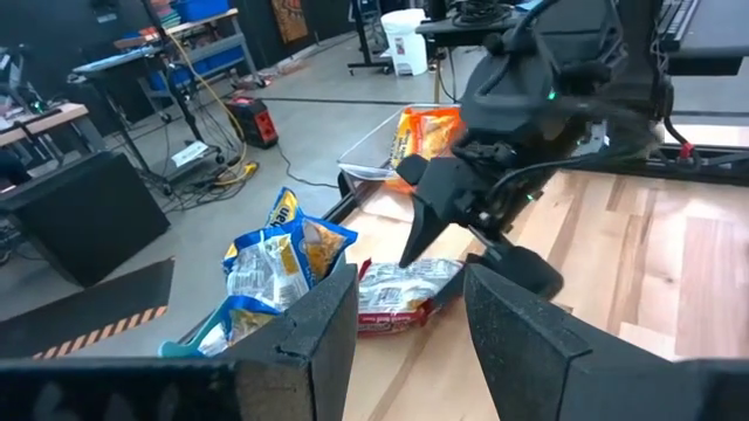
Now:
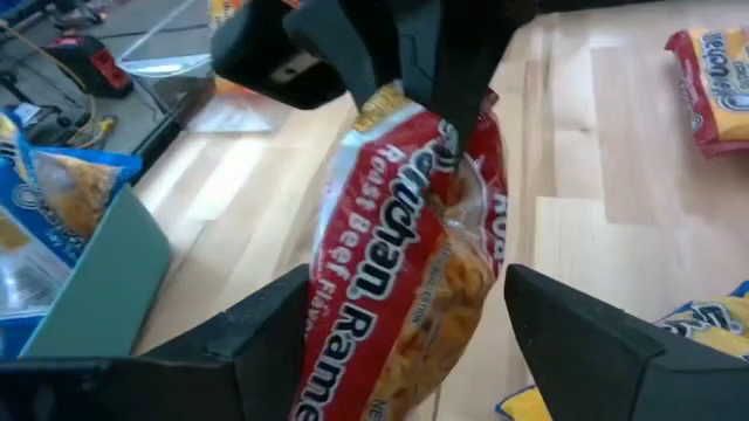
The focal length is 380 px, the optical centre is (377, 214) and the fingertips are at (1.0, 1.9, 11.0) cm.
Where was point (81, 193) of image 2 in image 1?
[322, 247]
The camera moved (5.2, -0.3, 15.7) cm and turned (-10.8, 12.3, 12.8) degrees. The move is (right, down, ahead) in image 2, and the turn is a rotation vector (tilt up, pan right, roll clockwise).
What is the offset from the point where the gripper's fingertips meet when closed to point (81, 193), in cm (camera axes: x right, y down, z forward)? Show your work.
Match in image 1: (322, 247)
Lens distortion: small
With the camera's turn undone = (322, 247) rotated by (10.8, -12.3, -12.8) degrees = (236, 197)
Disparity in x = 236 - 81 = 155 px
Pixels from centre = 236 - 377 = -141 px
Depth = (focal length * move right - pixels from centre * move ahead) / disparity = (380 * 5.2 - (-141) * 15.7) / 155 = (1976 - (-2213.7)) / 155 = 4189.7 / 155 = 27.0 cm
Right of the camera ≈ -21.4 cm
Down from the camera ≈ -1.5 cm
From the fingertips = (right, down, depth) - fingertips = (-21.4, -1.5, 27.0) - (1.0, 1.9, 11.0) = (-22.4, -3.4, 16.0) cm
Between the fingers? no
